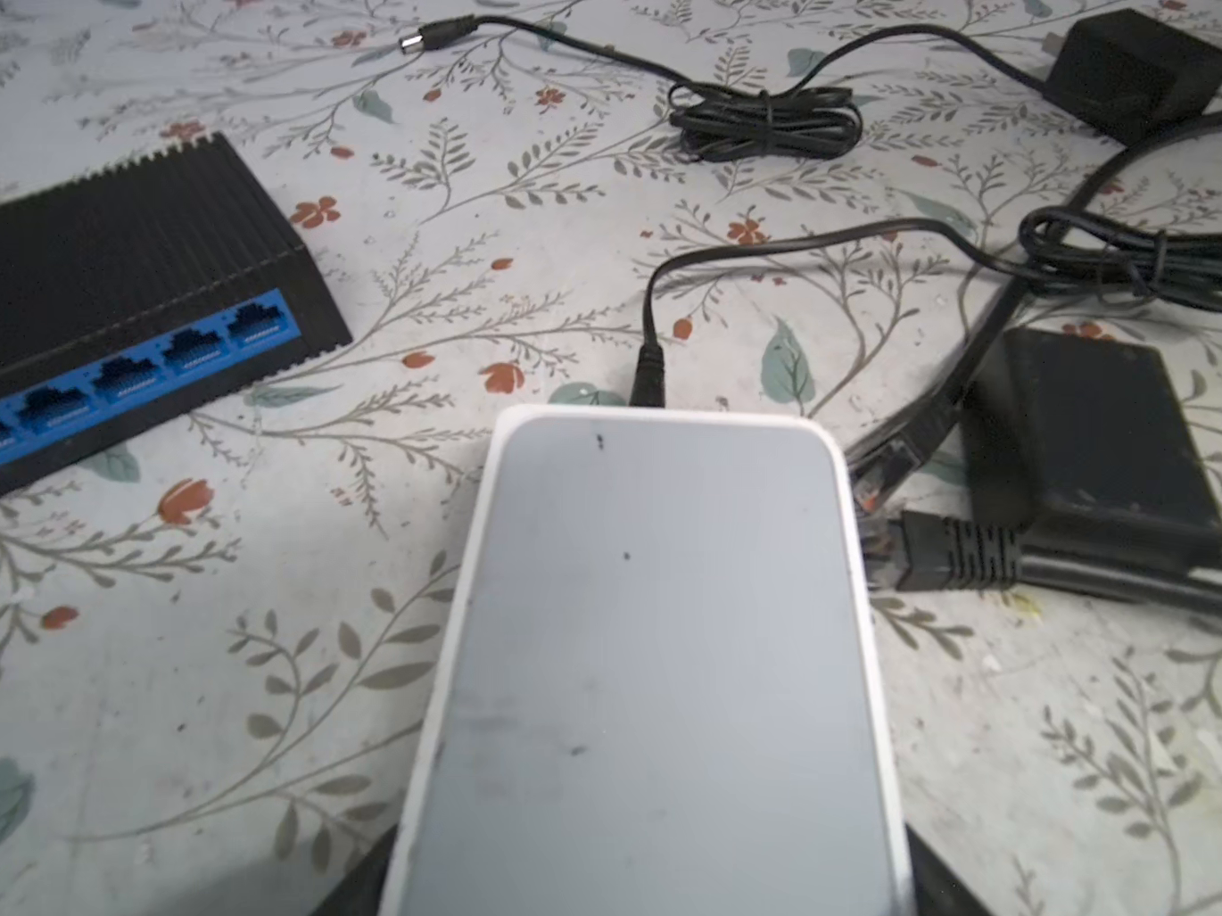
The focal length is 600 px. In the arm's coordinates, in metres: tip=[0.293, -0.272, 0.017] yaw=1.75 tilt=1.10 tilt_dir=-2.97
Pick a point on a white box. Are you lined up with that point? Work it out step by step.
White box: pixel (652, 675)
Where the gripper would land, going straight down: (642, 864)
Offset right in the picture ~ 0.002 m
Offset up in the picture ~ 0.021 m
Picture right, in the arm's axes = (cos(yaw), sin(yaw)) = (cos(1.75), sin(1.75)) = (-0.178, 0.984)
Picture up, in the arm's axes = (-sin(yaw), cos(yaw)) = (-0.984, -0.178)
Move = offset right * picture right + offset up * picture up = 0.002 * (-0.178, 0.984) + 0.021 * (-0.984, -0.178) = (-0.021, -0.002) m
Target = tip + move = (0.293, -0.272) + (-0.021, -0.002) = (0.272, -0.274) m
Distance to move = sqrt((-0.021)**2 + (-0.002)**2) = 0.021 m
Lined up (within 0.02 m)? 0.021 >= 0.02, so no
